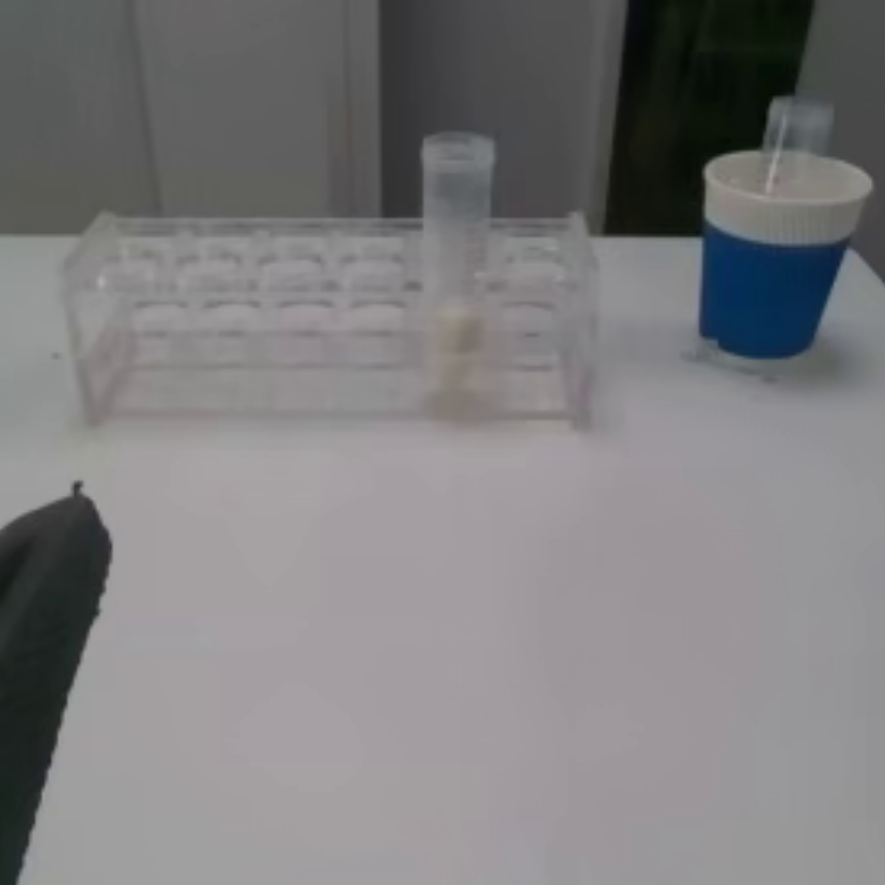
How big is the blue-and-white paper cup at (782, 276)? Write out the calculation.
Physical size ≈ 8.7 cm
Endpoints: (778, 356), (789, 173)
Size in pixels = √((789 - 778)² + (356 - 173)²) = 183 px
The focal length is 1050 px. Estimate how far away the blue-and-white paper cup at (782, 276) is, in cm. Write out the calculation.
Depth = focal length · physical size / size in pixels = 1050 · 8.7 / 183 = 49.9 cm
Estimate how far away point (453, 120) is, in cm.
125.9
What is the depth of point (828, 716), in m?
0.339
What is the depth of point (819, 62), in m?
1.409
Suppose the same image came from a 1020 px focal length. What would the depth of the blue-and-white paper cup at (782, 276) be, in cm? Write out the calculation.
Depth = focal length · physical size / size in pixels = 1020 · 8.7 / 183 = 48.5 cm
